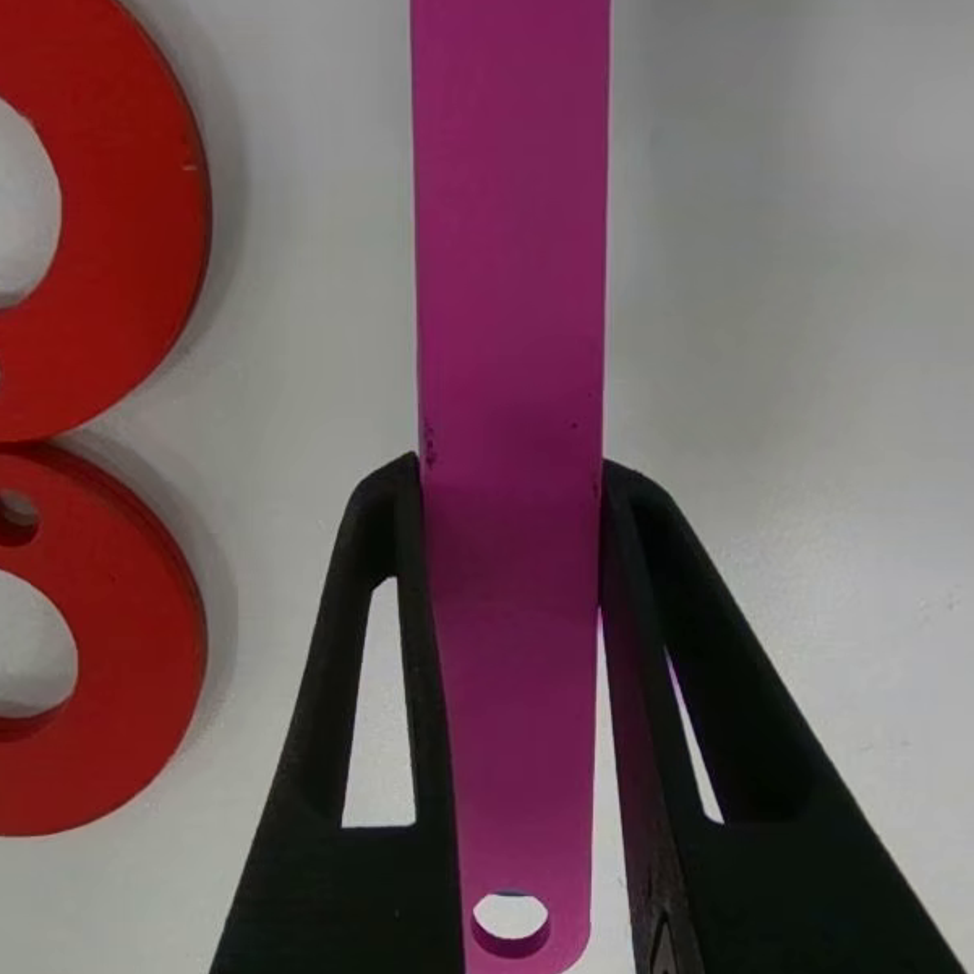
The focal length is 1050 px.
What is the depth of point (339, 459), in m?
0.169
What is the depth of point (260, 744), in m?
0.186
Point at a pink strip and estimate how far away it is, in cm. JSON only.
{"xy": [506, 17], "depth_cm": 10.2}
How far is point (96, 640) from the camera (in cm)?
17.1
